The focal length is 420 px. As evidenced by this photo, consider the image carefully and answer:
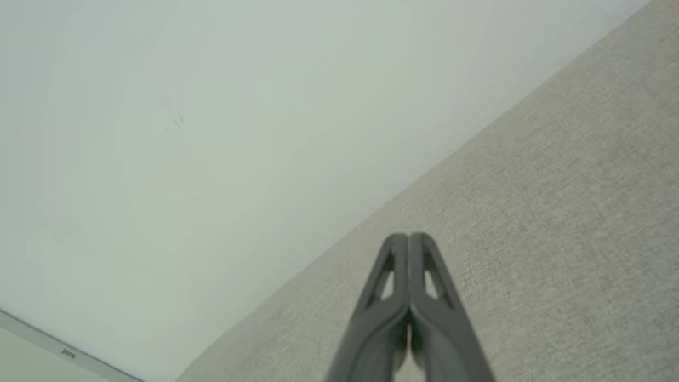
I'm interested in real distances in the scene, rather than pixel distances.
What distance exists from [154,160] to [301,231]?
26.8 centimetres

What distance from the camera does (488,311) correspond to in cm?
23.2

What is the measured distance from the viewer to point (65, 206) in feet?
2.75

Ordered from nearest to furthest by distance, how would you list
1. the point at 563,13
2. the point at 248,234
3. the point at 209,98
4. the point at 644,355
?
the point at 644,355, the point at 563,13, the point at 209,98, the point at 248,234

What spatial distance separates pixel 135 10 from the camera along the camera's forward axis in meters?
0.62

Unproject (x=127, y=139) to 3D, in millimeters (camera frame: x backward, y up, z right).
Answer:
(-736, 82, -341)

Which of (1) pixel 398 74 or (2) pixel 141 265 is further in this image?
(2) pixel 141 265

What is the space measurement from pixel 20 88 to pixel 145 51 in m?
0.24

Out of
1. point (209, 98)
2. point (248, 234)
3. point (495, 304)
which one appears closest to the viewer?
point (495, 304)

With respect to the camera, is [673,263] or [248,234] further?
[248,234]

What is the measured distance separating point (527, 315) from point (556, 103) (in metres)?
0.22

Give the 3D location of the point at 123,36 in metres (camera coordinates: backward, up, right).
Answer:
(-0.648, 0.219, -0.301)

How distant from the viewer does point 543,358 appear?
0.610 feet

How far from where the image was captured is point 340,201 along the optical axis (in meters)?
0.71

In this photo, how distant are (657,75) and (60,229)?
0.98 meters

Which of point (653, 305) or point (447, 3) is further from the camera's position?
point (447, 3)

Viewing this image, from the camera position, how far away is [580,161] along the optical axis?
260mm

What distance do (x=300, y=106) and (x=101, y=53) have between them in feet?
0.97

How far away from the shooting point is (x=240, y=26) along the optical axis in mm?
606

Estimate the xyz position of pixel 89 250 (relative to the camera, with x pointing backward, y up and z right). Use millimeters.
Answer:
(-889, -119, -490)

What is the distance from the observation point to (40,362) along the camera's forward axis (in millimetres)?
1013

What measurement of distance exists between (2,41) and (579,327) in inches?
33.17

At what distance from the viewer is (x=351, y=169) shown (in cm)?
68.0
